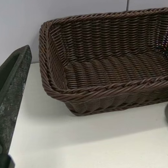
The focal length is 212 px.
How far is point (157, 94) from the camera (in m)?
0.350
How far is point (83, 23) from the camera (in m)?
0.424
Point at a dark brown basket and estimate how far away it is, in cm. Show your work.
Pixel: (118, 62)
Edge pixels: (129, 11), (142, 105)
Size in the image = √((142 − 129)² + (105 − 11)²) = 95 px
Physical size ≈ 19.0 cm
Distance = focal length × physical size ÷ size in the image = 212 × 19.0 ÷ 95 = 42.4 cm
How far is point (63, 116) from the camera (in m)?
0.371
